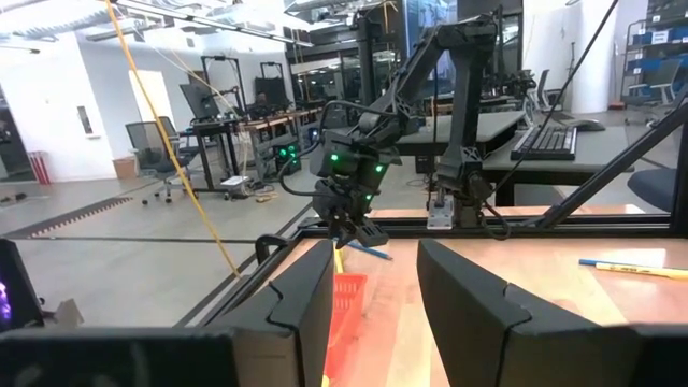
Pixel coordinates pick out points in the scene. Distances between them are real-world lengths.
Question: If I drew a straight line from pixel (404, 226) to pixel (501, 124), how long would it be?
Answer: 2.3 feet

Question: Looking from the camera, how much further away is pixel (501, 124) than pixel (404, 226)?
Answer: 1.5 feet

Question: Calculate the distance from pixel (43, 108) to pixel (294, 22).
Answer: 14.1 feet

Question: What is the depth value of pixel (294, 22)?
Answer: 18.6 feet

Question: Measure how much further back pixel (43, 108) is relative to pixel (205, 290).
Answer: 10.5 feet

Question: What depth would a depth sensor at the camera report for pixel (240, 206)?
Answer: 13.6 feet

Question: How far is pixel (210, 97) from where the picture was taken?
Answer: 14.8 feet

